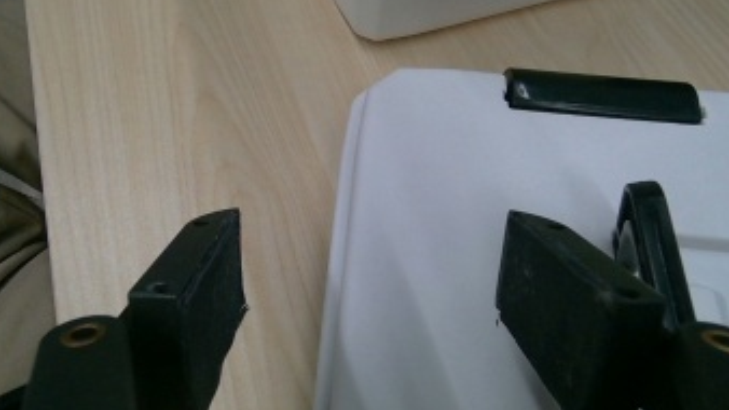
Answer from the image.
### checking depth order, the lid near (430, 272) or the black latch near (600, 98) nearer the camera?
lid

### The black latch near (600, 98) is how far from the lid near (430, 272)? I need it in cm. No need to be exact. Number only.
9

